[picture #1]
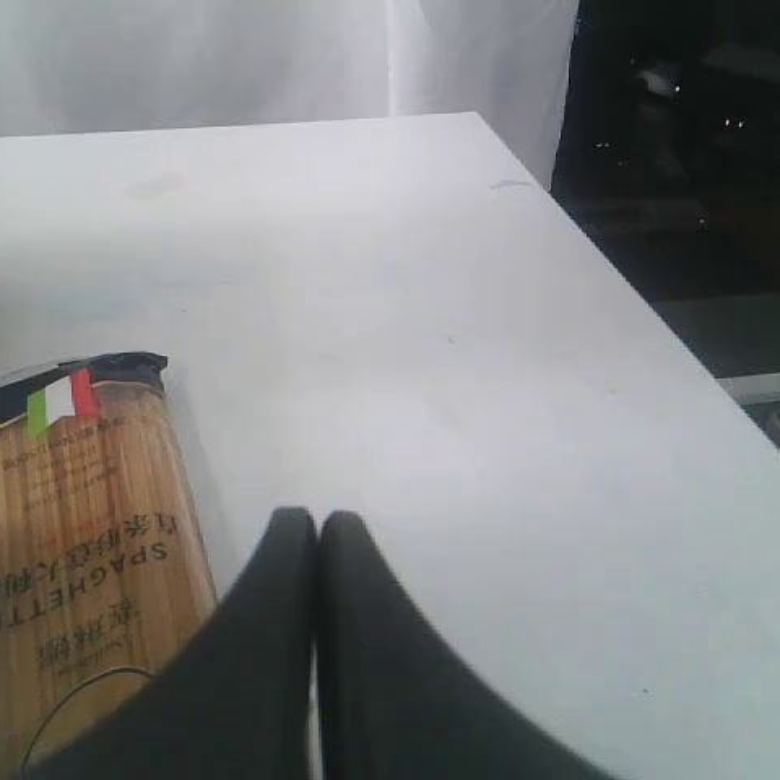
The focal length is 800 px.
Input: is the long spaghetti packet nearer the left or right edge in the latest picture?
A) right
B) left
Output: B)
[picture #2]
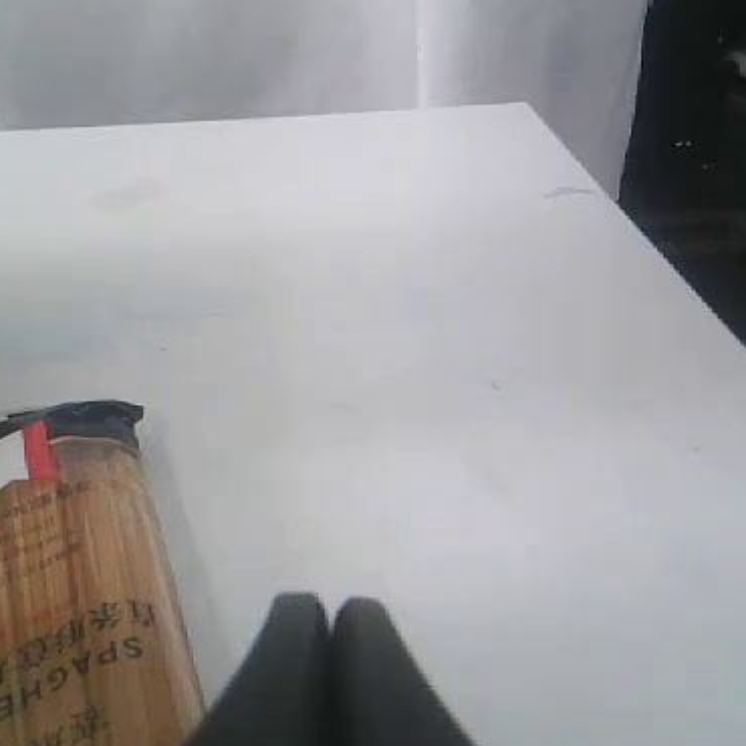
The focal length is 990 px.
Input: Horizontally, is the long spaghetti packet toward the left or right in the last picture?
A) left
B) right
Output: A)
